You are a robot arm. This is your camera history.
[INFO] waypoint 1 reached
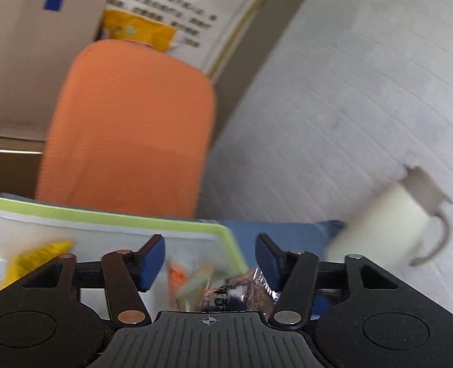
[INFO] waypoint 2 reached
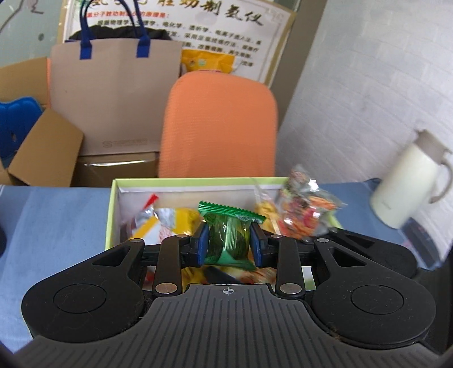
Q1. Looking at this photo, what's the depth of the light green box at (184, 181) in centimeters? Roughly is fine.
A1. 26

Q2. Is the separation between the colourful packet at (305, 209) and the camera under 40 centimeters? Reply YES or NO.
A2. YES

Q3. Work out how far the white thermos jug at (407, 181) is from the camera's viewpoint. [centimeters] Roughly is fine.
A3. 37

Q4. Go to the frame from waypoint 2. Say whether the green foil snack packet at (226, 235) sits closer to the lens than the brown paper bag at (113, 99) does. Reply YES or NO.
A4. YES

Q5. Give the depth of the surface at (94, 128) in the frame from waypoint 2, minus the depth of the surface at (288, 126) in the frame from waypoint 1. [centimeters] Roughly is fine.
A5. -24

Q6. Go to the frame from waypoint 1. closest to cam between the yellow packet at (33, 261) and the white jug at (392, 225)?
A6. yellow packet

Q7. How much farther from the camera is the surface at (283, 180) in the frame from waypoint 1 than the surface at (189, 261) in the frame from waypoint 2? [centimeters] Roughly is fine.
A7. 68

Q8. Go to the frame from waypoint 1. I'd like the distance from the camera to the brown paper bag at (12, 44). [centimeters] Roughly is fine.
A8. 36

